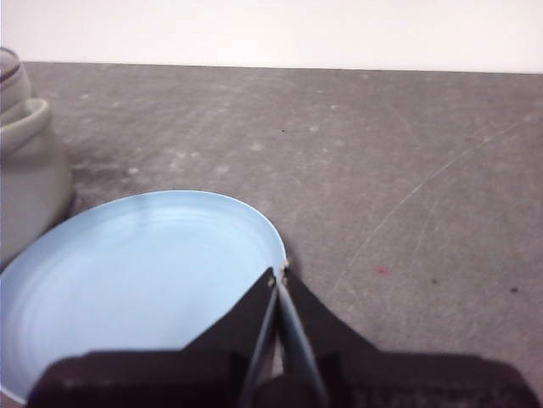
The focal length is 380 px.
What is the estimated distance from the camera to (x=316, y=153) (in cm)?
45.1

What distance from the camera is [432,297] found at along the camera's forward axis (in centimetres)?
26.9

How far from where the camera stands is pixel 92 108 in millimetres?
608

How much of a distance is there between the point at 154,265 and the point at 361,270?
0.530 feet

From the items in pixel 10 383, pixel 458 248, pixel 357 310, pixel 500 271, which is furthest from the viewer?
pixel 458 248

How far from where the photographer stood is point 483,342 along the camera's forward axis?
0.238 metres

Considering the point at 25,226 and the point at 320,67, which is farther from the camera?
the point at 320,67

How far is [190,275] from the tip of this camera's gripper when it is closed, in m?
0.176

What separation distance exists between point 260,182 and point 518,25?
533mm

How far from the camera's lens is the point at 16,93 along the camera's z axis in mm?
276

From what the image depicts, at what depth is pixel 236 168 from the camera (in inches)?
16.91

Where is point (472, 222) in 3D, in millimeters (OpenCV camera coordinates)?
(167, 17, 332)

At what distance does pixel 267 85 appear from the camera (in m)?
0.661

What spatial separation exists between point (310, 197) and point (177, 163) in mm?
169

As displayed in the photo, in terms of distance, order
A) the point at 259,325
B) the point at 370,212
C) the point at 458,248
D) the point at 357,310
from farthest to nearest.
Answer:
the point at 370,212 → the point at 458,248 → the point at 357,310 → the point at 259,325

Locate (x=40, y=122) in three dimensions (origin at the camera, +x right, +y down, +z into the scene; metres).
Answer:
(-0.158, -0.053, 0.255)

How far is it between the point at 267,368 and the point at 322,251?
0.687 ft

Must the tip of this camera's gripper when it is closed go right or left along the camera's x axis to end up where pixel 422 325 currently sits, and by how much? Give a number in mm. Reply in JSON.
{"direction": "right", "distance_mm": 94}

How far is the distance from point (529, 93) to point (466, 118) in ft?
0.484

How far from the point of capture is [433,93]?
1.937ft

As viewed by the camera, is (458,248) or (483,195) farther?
(483,195)

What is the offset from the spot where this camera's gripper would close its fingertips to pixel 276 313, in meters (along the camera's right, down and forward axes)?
(-0.001, 0.007, -0.021)

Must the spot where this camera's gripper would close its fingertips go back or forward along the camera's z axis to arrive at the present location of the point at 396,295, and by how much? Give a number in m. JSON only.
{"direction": "forward", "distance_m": 0.138}

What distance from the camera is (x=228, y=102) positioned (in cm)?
60.3

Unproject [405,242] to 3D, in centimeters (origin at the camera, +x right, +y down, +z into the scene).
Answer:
(10.5, 3.3, 31.5)

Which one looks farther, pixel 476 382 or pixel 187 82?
pixel 187 82

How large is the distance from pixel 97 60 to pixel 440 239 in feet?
2.685
